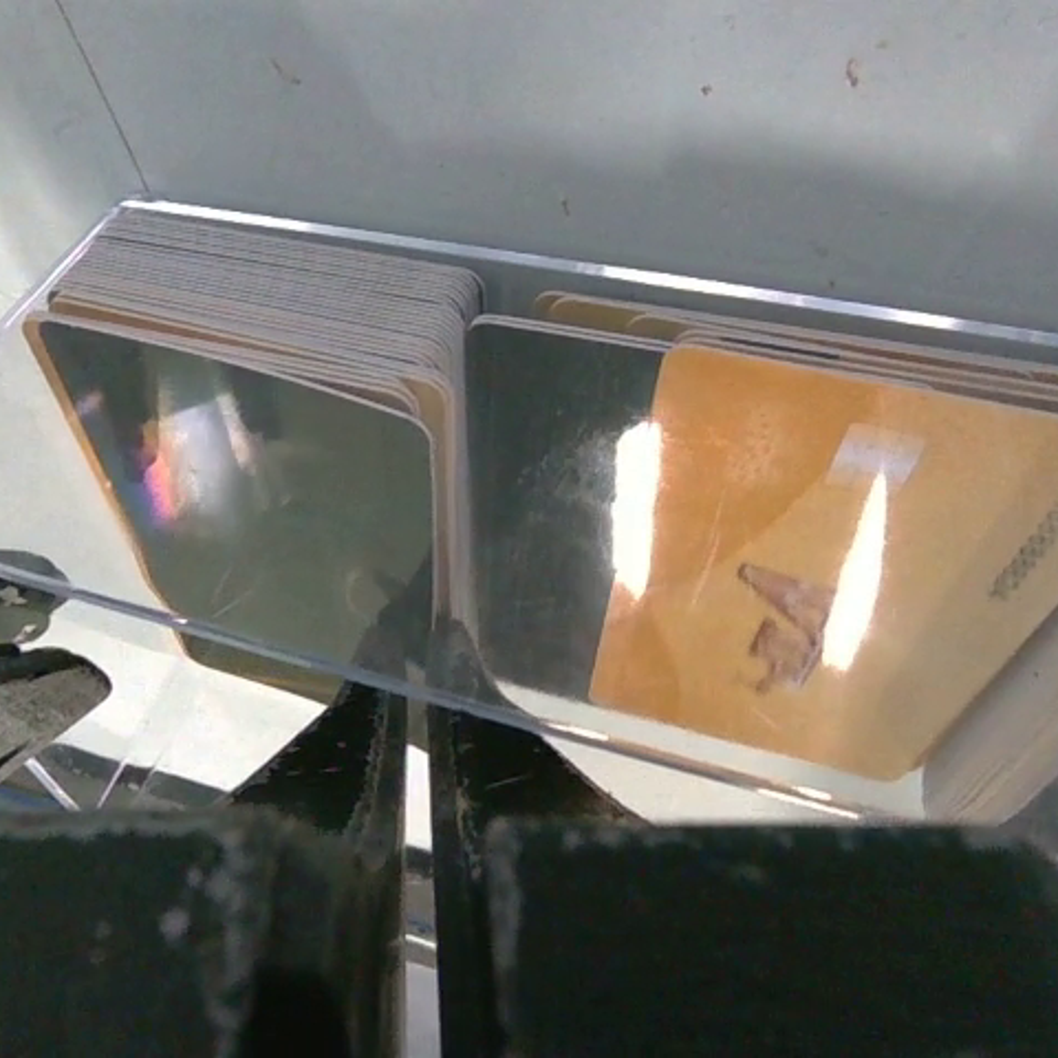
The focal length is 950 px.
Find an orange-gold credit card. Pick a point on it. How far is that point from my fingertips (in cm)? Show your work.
Where the fingertips would meet: at (421, 642), depth ~ 14.9 cm
Orange-gold credit card: at (867, 519), depth ~ 11.5 cm
Ahead = object depth - fingertip depth = 11.5 - 14.9 = -3.4 cm
Right of the fingertips ~ 5.5 cm
Down from the fingertips ~ -1.9 cm
Straight-line distance = sqrt(ahead**2 + right**2 + down**2) = sqrt((-3.4)**2 + 5.5**2 + (-1.9)**2) = 6.7 cm
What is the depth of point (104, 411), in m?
0.116
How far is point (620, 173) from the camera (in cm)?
10.7
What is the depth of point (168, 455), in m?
0.115
